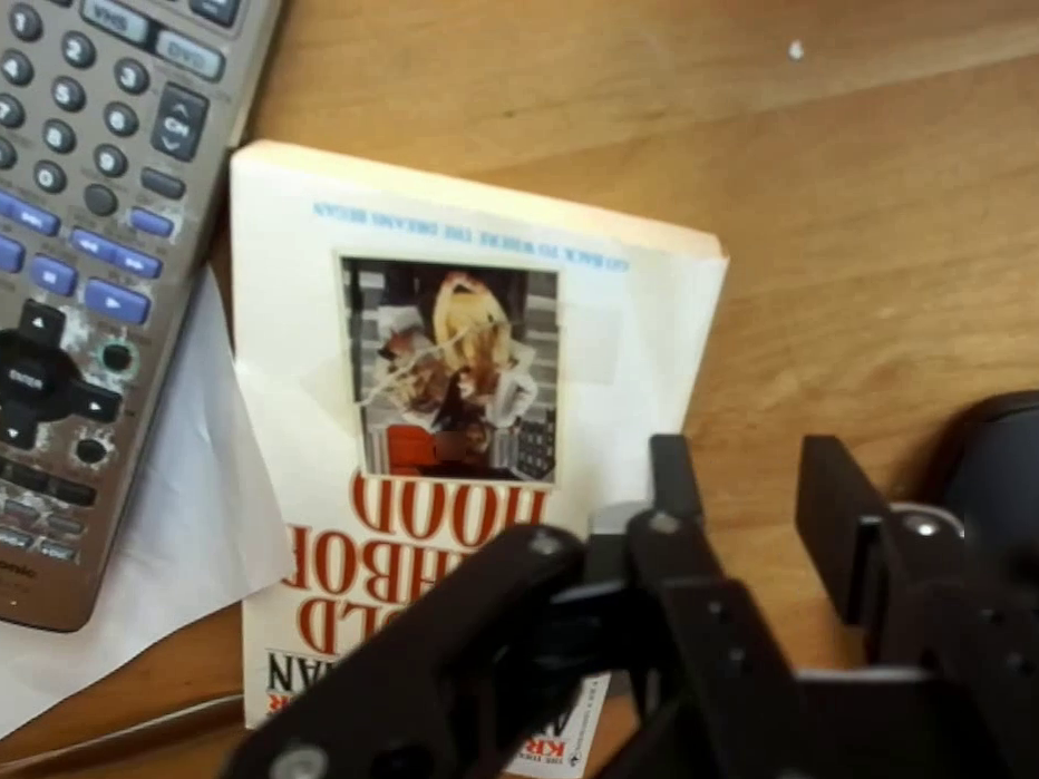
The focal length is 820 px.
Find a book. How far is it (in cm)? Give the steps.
Position in the image: (474, 319)
Opposite edges: (255, 434), (681, 425)
Size in the image = √((681 - 255)² + (434 - 425)²) = 426 px
Actual size ≈ 10.2 cm
Depth = focal length · actual size / size in the image = 820 · 10.2 / 426 = 19.6 cm
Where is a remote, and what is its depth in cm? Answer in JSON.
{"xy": [112, 87], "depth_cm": 16.1}
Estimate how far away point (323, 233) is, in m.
0.17
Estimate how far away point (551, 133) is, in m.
0.18
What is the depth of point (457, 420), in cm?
19.5
